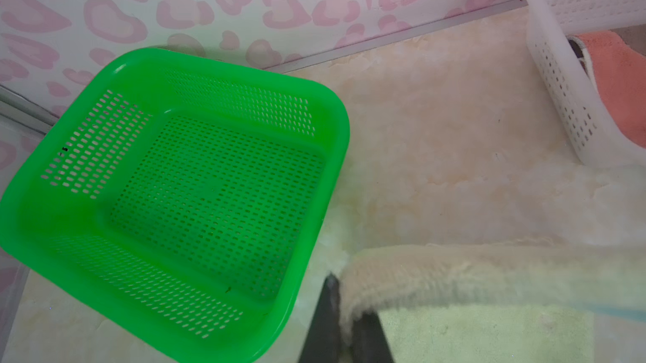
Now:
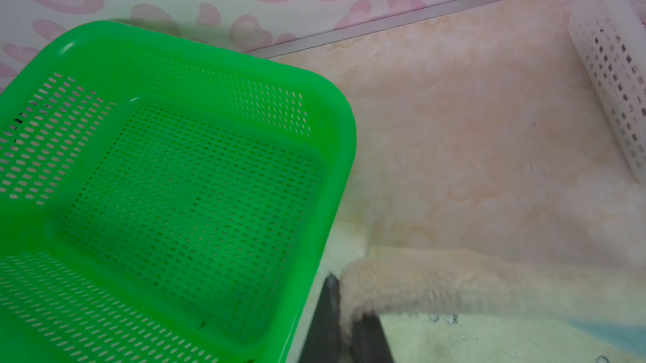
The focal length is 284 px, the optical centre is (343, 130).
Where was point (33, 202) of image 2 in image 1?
[88, 196]
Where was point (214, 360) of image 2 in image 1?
[240, 313]
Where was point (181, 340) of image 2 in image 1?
[213, 299]
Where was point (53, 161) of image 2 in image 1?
[104, 162]
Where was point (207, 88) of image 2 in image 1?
[230, 99]
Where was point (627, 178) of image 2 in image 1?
[574, 161]
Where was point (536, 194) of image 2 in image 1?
[500, 176]
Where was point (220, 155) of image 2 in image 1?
[241, 154]
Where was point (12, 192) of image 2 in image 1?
[73, 187]
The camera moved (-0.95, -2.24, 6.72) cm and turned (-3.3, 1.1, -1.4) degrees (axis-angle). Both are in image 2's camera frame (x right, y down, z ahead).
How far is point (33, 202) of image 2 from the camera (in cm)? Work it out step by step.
In image 1: (88, 196)
Lens distortion: small
Corrected for the turn = (88, 196) rotated by (3.3, -1.1, 1.4) degrees = (80, 174)
Parallax in x = 80 - 33 = 47 px
Pixels from centre = 80 - 343 = -263 px
Depth = (focal length · move right - pixels from centre · move ahead) / parallax = (284 · (-0.95) - (-263) · 6.72) / 47 = (-269.8 - (-1767.36)) / 47 = 1497.56 / 47 = 31.9 cm
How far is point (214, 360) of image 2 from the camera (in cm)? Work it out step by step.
In image 1: (240, 313)
Lens distortion: small, but non-square pixels can throw off triangulation
Depth ≈ 24.0 cm
